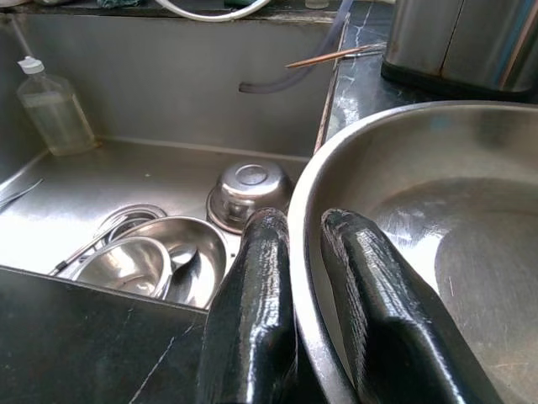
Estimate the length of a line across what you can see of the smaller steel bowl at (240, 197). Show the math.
Real span ≈ 13.1 cm
Edges: (206, 214), (286, 175)
Span in pixels = √((286 − 206)² + (214 − 175)²) = 89 px
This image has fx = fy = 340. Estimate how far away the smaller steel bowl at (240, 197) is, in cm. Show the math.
Depth = focal length × real span ÷ span in pixels = 340 × 13.1 ÷ 89 = 50.0 cm
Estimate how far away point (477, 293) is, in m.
0.13
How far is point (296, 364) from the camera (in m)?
0.06
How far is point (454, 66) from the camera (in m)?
0.23
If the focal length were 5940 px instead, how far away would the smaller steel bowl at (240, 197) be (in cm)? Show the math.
Depth = focal length × real span ÷ span in pixels = 5940 × 13.1 ÷ 89 = 874.3 cm
